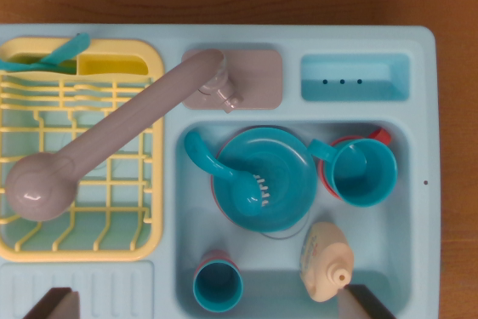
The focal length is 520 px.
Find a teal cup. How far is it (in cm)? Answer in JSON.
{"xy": [360, 166], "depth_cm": 47.7}
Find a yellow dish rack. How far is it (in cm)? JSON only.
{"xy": [40, 110], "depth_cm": 47.3}
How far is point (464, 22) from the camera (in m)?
0.55
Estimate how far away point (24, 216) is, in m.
0.25
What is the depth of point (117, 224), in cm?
48.6
